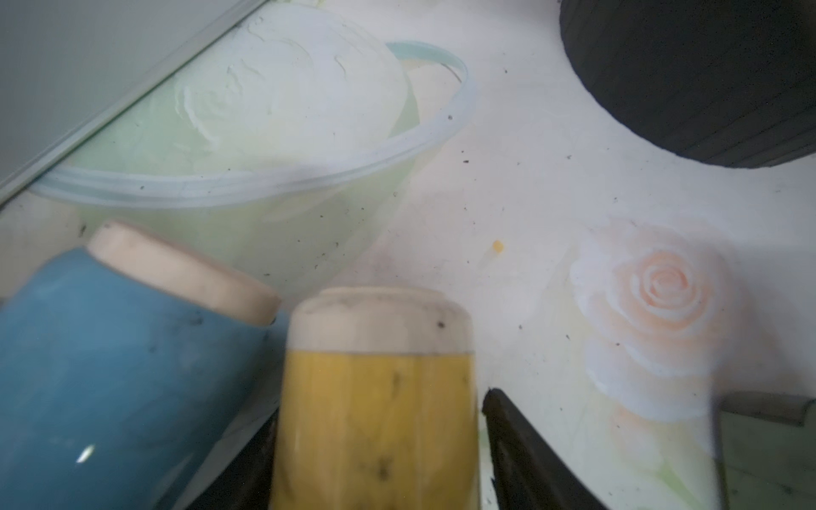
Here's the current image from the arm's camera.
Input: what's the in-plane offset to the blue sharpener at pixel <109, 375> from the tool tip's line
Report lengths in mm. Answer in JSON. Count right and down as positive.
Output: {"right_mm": -56, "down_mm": -42}
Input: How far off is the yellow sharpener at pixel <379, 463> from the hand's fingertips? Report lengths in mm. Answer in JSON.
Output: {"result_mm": 48}
